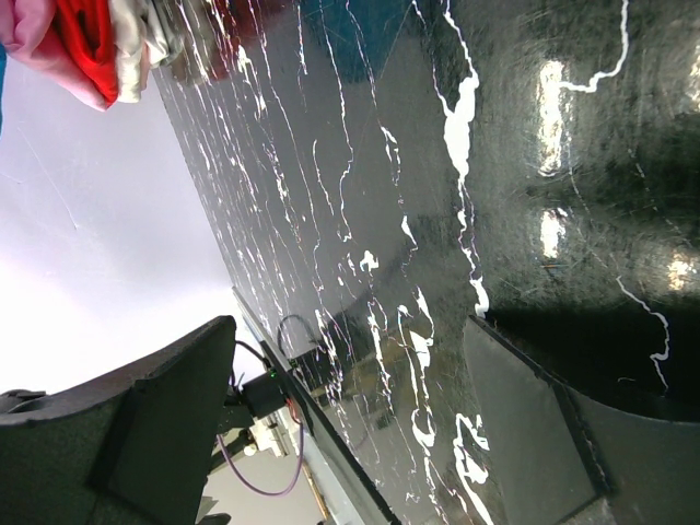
Moving forward 100 mm along where it's aimed, does the hand stay short of the cloth located at (30, 41)? Return a boolean. True
Where's the cloth located at (30, 41) relative to the claw, left or right? Going by the photo, left.
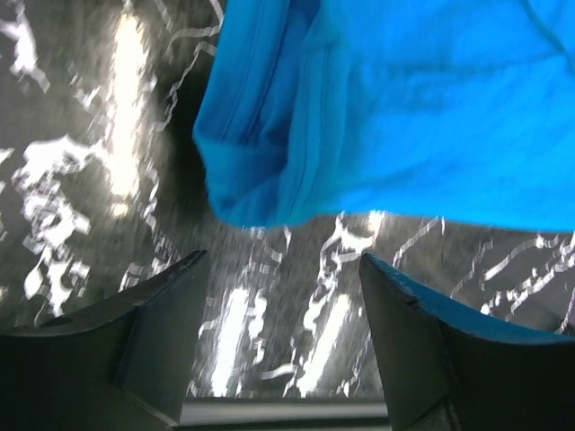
Moving forward 19 mm along where it's aimed, does the hand stay short of the blue cloth located at (428, 108)? Return a boolean. True
Where's the blue cloth located at (428, 108) relative to the claw, left or right? Going by the photo, right.
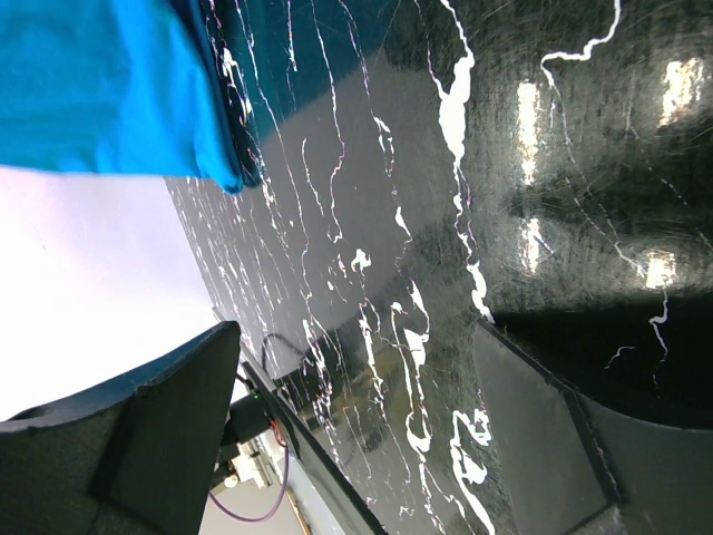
Moving forward 90 mm along where it's aimed, does the hand stay short of the blue cloth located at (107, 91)? Return a boolean. True
Where's the blue cloth relative to the claw, left or right? Going by the photo, left.
